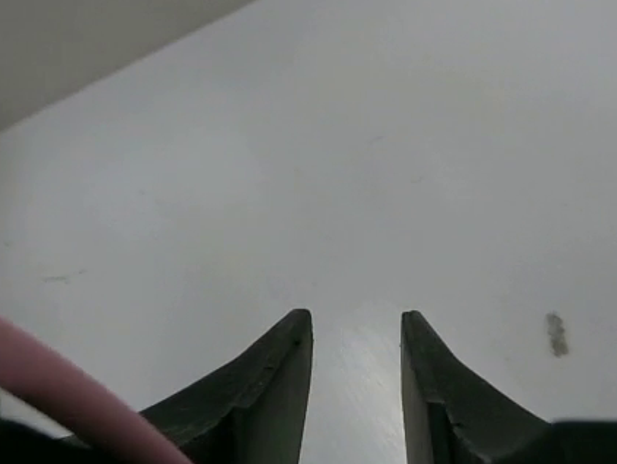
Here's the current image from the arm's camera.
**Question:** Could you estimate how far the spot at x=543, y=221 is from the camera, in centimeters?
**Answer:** 41.8 cm

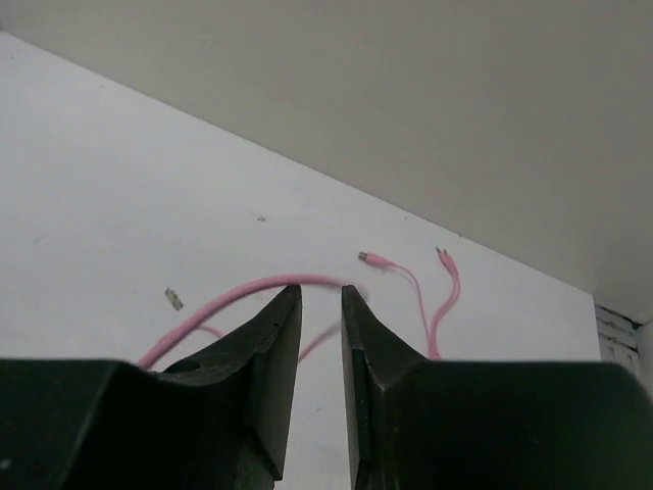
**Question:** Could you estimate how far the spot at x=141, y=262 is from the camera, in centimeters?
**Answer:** 48.0 cm

